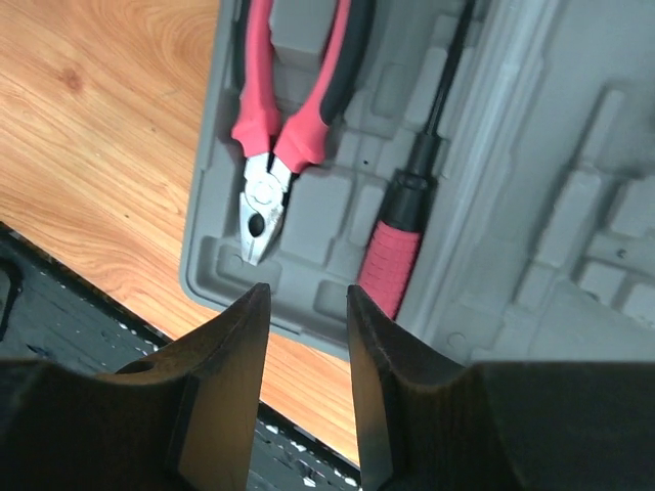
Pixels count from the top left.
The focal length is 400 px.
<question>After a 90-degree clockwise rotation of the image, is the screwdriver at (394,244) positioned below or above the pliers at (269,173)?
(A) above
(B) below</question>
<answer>B</answer>
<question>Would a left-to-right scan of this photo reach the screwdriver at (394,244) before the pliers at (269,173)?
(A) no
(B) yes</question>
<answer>A</answer>
